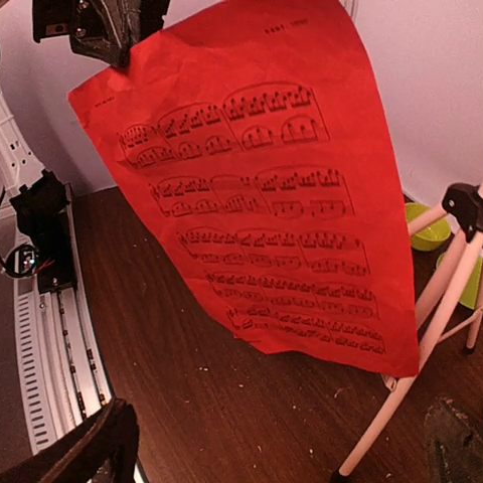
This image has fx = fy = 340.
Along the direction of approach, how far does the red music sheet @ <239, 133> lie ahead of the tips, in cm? Looking down the gripper's axis, the fingertips are behind the red music sheet @ <239, 133> by 10.0 cm.
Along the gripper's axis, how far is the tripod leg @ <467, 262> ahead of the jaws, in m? To be level with the tripod leg @ <467, 262>, the gripper must still advance 0.145 m.
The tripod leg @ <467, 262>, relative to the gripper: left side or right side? Relative to the end effector, the tripod leg @ <467, 262> falls on the right.
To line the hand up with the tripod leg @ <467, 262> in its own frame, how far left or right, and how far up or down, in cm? In the tool frame, pointing the fingers straight at the tripod leg @ <467, 262> calls for a shift of 14.6 cm to the right and 2.3 cm down.
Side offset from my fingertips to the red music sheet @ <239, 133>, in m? Taken left-right from the claw, the red music sheet @ <239, 133> is located 0.018 m to the left.
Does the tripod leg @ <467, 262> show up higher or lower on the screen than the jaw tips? The tripod leg @ <467, 262> is higher in the image.
